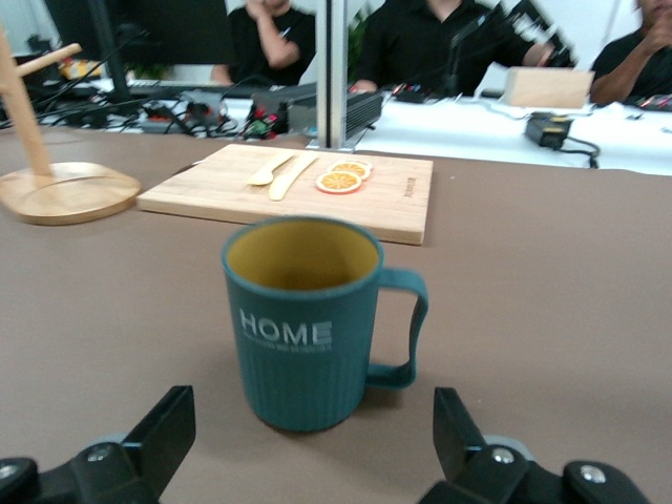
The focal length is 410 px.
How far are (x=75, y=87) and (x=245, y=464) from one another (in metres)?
1.077

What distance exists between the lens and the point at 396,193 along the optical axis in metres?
0.490

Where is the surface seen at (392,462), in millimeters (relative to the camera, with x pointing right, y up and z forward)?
(27, -106, 209)

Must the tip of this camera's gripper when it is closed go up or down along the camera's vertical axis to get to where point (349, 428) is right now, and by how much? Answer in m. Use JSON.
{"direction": "down", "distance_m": 0.034}

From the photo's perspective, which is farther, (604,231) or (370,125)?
(370,125)

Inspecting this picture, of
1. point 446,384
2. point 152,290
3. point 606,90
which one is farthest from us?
point 606,90

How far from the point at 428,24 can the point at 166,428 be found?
65.85 inches

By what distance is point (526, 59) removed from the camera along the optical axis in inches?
55.68

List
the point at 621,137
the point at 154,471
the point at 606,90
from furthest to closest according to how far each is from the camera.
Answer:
the point at 606,90 → the point at 621,137 → the point at 154,471

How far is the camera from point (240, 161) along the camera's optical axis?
59.0cm

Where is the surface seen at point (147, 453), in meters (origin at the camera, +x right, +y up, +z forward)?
(-0.055, -0.056, 0.115)

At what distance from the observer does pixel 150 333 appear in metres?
0.291

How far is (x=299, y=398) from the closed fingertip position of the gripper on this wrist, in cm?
4.4

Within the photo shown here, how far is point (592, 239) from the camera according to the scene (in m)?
0.427

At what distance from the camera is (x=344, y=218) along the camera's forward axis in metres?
0.427

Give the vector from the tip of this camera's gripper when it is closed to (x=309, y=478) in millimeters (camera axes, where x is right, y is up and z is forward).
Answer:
(-5, -48, 37)

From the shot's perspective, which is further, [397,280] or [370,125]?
[370,125]

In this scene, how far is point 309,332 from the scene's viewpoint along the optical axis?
0.595 ft

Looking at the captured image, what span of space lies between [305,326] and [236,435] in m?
0.089

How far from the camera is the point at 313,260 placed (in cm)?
23.2

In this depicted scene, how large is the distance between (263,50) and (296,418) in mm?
1631

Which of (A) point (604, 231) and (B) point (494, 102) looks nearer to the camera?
(A) point (604, 231)

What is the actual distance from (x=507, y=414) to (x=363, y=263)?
0.124 m

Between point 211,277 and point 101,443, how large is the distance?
255 millimetres

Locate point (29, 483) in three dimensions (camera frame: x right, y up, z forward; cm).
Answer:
(-7.4, -5.4, 9.7)

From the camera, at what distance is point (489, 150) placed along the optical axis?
0.749 metres

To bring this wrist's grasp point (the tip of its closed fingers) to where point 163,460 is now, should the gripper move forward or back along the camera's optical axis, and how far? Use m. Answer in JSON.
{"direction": "back", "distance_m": 0.040}
